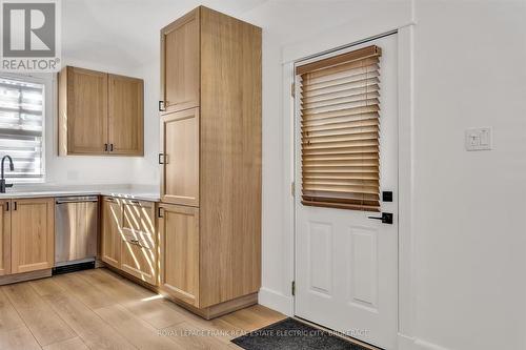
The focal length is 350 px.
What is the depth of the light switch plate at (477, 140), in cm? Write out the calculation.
Endpoints: (465, 139), (492, 139)
Real size ≈ 14.2 cm
Apparent size = 492 - 465 = 27 px
Depth = focal length × real size / apparent size = 350 × 14.2 / 27 = 184.1 cm
